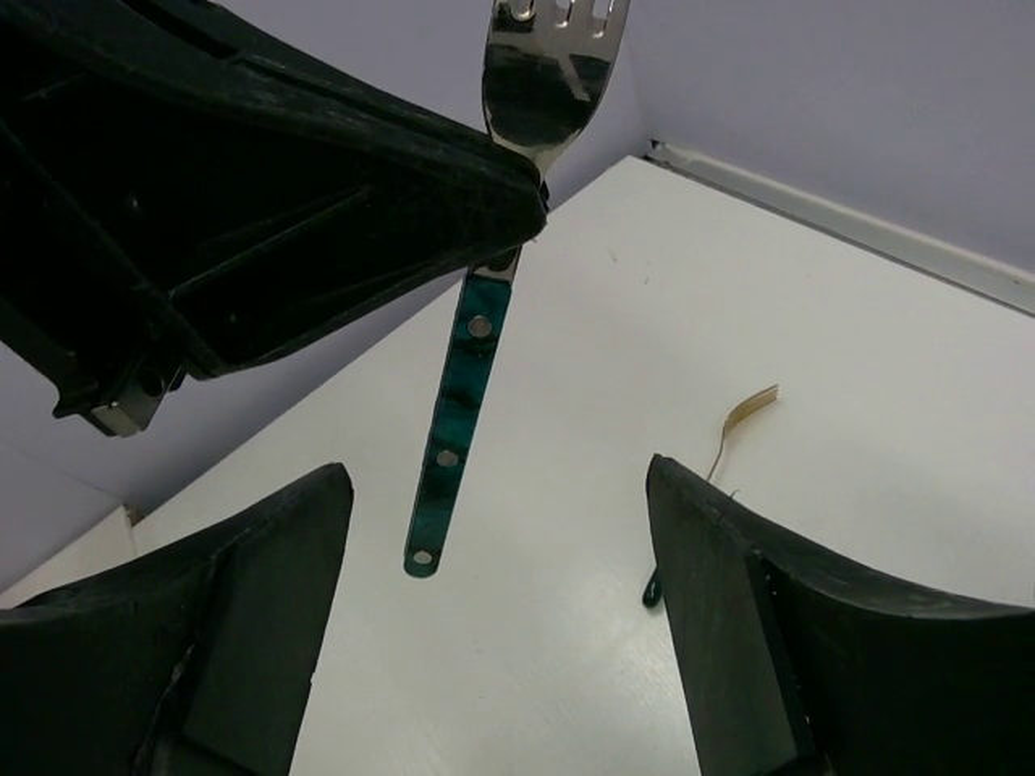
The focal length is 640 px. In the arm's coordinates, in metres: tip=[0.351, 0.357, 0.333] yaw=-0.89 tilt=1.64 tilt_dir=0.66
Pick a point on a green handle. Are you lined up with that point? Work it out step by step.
Green handle: pixel (458, 414)
Spot straight below the gripper: below the image
Gap right in the image: about -0.013 m
Gap up in the image: about 0.026 m
Image right, in the arm's axes = (cos(yaw), sin(yaw)) = (cos(-0.89), sin(-0.89)) = (0.629, -0.777)
Image up, in the arm's axes = (-sin(yaw), cos(yaw)) = (0.777, 0.629)
Move = gap right * image right + gap up * image up = -0.013 * (0.629, -0.777) + 0.026 * (0.777, 0.629) = (0.012, 0.026) m
New position = tip + move = (0.351, 0.357) + (0.012, 0.026) = (0.363, 0.383) m
Length of the move = sqrt(0.012^2 + 0.026^2) = 0.029 m
Lined up (within 0.02 m)? 0.029 >= 0.02, so no
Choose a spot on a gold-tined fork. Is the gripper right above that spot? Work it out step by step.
Gold-tined fork: pixel (736, 424)
Spot straight below the gripper: below the image
Gap right in the image: about 0.083 m
Gap up in the image: about 0.233 m
Image right, in the arm's axes = (cos(yaw), sin(yaw)) = (cos(-0.89), sin(-0.89)) = (0.629, -0.777)
Image up, in the arm's axes = (-sin(yaw), cos(yaw)) = (0.777, 0.629)
Move = gap right * image right + gap up * image up = 0.083 * (0.629, -0.777) + 0.233 * (0.777, 0.629) = (0.233, 0.082) m
New position = tip + move = (0.351, 0.357) + (0.233, 0.082) = (0.584, 0.439) m
Length of the move = sqrt(0.233^2 + 0.082^2) = 0.247 m
Lined up (within 0.02 m)? 0.247 >= 0.02, so no
